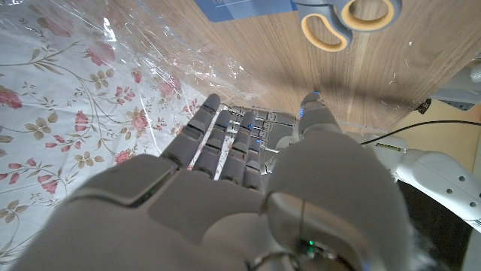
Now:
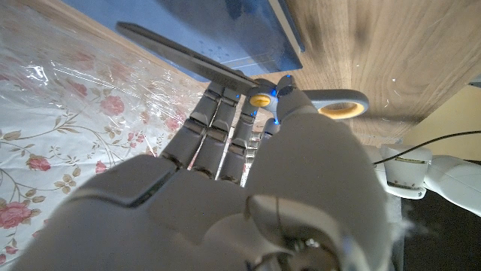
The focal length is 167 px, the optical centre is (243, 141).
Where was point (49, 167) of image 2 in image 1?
[20, 105]
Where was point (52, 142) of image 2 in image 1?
[26, 77]
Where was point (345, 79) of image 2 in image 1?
[362, 38]
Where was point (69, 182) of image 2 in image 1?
[43, 127]
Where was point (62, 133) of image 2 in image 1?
[40, 70]
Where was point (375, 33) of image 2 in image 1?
out of view
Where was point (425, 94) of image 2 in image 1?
[433, 67]
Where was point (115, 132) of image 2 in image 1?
[102, 83]
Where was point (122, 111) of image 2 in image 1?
[111, 61]
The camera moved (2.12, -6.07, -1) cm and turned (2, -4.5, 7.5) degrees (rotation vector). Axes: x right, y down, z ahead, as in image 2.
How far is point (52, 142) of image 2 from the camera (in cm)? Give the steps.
Same point in image 1: (26, 77)
Lens distortion: small, but non-square pixels can throw off triangulation
Depth by eye: about 44.5 cm
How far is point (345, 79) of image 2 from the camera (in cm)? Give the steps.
Same point in image 1: (362, 38)
Lens distortion: small, but non-square pixels can throw off triangulation
Depth by eye: about 21.8 cm
